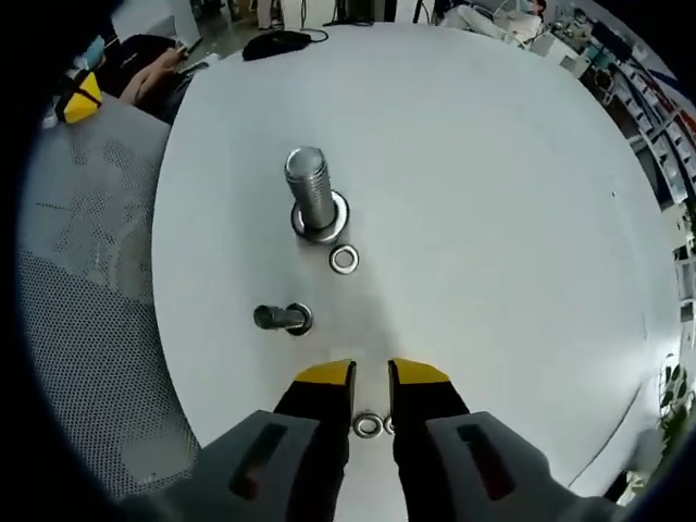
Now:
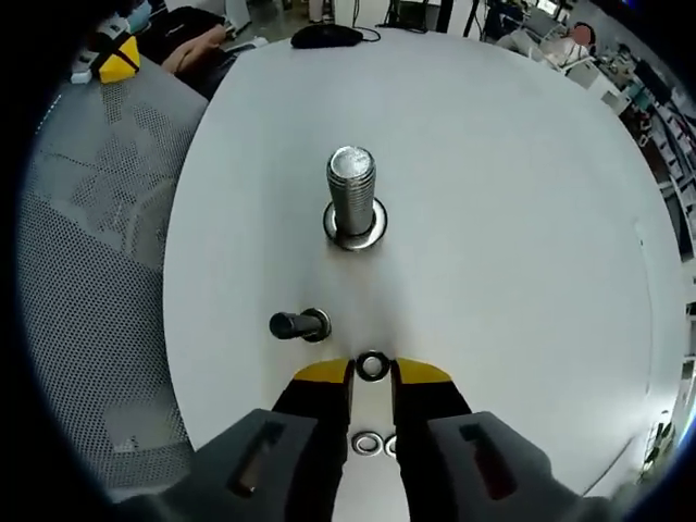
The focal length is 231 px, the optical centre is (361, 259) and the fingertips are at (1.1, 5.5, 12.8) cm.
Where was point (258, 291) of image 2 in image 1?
[241, 291]
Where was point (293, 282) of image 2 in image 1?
[272, 280]
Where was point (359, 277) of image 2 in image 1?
[332, 268]
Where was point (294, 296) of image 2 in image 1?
[275, 293]
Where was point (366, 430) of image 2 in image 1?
[366, 412]
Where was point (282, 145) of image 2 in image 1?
[244, 156]
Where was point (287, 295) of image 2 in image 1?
[268, 292]
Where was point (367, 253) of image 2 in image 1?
[335, 245]
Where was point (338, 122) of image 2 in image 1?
[293, 125]
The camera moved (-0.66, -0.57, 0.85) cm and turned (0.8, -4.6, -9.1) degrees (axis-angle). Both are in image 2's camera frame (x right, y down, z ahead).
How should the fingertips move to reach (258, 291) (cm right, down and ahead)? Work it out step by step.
Same point in image 1: (241, 291)
Lens distortion: too large to triangulate
Depth by eye: about 13.7 cm
Right of the camera: about -6.7 cm
Down from the camera: about 2.1 cm
Offset = (right, down, depth) - fingertips = (-6.7, 2.1, 13.7) - (1.1, 5.5, 12.8) = (-7.8, -3.4, 0.9) cm
Is that point where the fingertips would close? no
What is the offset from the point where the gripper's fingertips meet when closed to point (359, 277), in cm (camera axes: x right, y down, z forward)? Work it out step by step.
Same point in image 1: (332, 268)
Lens distortion: small
Corrected for the turn = (332, 268) rotated by (-0.8, 4.6, 9.1) degrees = (349, 268)
Parallax in x = 349 - 359 = -10 px
Pixels from centre = 349 - 361 = -12 px
Depth = (focal length * move right - pixels from centre * move ahead) / parallax = (231 * (-0.66) - (-12) * 0.85) / (-10) = (-152.46 - (-10.2)) / (-10) = -142.26 / (-10) = 14.2 cm
Right of the camera = (x - centre x) * depth / focal length = (359 - 361) * 14.2 / 231 = -0.1 cm
Down from the camera = (y - centre y) * depth / focal length = (277 - 259) * 14.2 / 231 = 1.1 cm
Offset = (right, down, depth) - fingertips = (-0.1, 1.1, 14.2) - (1.1, 5.5, 12.8) = (-1.2, -4.4, 1.4) cm
Is that point where the fingertips would close? no
